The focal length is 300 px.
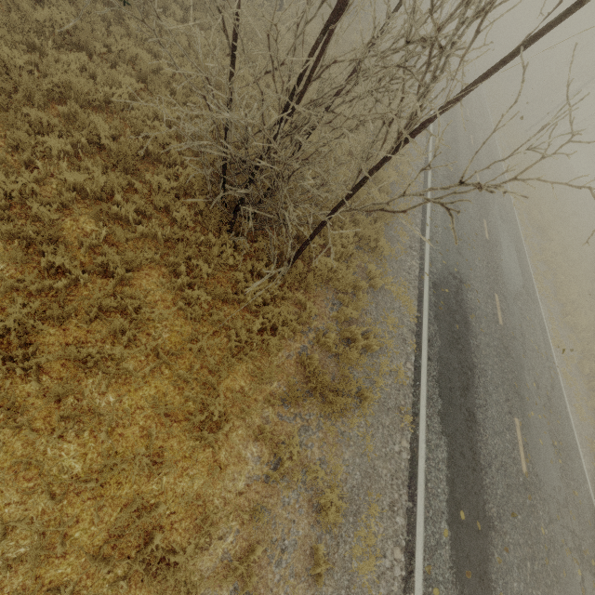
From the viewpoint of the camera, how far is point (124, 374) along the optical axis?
494cm

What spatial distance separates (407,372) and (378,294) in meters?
2.31

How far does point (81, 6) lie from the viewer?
7.41 m

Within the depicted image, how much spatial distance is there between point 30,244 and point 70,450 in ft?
11.3

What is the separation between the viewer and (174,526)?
4410 millimetres

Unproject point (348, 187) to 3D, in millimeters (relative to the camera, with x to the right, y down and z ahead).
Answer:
(1720, -3741, 10102)

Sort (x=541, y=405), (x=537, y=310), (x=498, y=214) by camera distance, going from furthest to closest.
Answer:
(x=498, y=214), (x=537, y=310), (x=541, y=405)

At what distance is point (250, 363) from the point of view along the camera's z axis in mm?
5793

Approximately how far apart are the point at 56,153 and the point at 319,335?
6350 millimetres

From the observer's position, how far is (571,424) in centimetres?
1055

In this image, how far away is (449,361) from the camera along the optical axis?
865 centimetres

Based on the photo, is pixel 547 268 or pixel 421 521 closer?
pixel 421 521

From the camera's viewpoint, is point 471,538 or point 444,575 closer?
point 444,575

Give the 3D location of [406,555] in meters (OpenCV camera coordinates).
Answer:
(2.08, 4.92, 5.67)

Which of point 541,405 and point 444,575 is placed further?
point 541,405

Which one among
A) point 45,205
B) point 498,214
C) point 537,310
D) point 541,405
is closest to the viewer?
point 45,205

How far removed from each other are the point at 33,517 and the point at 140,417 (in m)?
1.56

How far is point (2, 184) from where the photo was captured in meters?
4.75

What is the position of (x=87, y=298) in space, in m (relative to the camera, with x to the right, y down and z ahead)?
(-3.63, 0.02, 5.15)

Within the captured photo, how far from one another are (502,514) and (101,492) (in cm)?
843

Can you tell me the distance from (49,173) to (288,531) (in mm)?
7810

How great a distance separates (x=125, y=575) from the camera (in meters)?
3.93

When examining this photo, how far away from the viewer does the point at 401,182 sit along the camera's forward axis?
1264cm
